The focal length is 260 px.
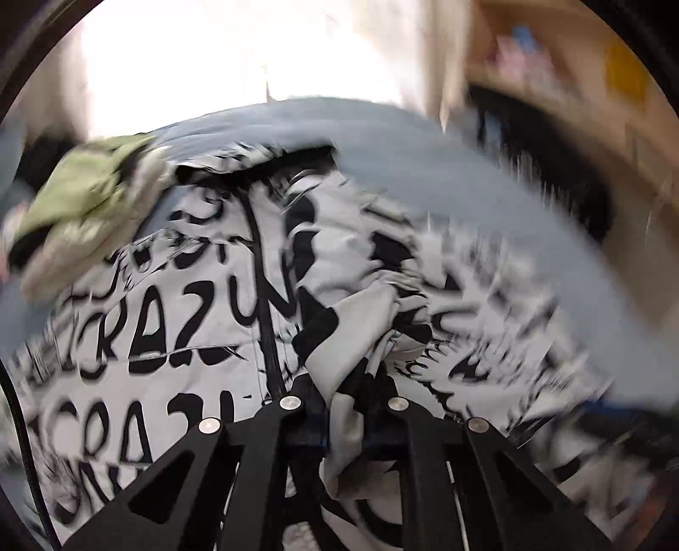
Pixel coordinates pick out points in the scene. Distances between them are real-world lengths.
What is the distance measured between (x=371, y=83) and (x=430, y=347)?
3.834 ft

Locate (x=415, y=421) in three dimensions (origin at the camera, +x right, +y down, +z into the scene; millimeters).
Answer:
(24, 42, 72)

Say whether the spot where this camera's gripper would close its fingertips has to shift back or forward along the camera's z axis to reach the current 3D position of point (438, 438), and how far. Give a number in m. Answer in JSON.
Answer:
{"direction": "back", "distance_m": 0.068}

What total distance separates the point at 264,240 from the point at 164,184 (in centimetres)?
25.9

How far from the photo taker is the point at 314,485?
130 millimetres

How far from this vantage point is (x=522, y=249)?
31.7 cm

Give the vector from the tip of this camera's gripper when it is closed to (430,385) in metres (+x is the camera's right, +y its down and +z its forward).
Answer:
(0.072, 0.041, 0.054)

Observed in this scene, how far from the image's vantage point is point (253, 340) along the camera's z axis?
0.22m

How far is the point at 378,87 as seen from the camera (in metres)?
0.90

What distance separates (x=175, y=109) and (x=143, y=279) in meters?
1.07

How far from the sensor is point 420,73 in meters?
0.81

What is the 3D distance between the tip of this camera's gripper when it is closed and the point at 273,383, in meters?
0.09

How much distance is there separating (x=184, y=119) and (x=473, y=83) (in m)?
1.28

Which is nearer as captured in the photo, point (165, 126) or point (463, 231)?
point (463, 231)

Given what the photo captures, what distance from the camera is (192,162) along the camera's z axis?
1.095ft

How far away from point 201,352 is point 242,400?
0.201ft

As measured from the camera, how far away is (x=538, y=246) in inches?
12.89

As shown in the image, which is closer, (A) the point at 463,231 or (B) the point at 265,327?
(B) the point at 265,327

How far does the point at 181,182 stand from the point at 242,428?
0.39 metres

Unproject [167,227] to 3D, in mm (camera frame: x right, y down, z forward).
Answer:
(-233, -82, 298)

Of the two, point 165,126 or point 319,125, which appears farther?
point 165,126

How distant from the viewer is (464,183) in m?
0.44

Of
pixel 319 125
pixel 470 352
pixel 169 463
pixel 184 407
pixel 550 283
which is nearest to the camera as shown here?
pixel 169 463

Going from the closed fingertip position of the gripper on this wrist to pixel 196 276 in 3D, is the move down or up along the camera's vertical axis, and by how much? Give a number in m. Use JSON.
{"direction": "up", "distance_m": 0.047}

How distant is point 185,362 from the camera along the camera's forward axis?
19.4 cm

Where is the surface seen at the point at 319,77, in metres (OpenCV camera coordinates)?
(-0.082, -0.910, 0.863)

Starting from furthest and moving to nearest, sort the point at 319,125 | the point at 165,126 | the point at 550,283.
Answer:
the point at 165,126 → the point at 319,125 → the point at 550,283
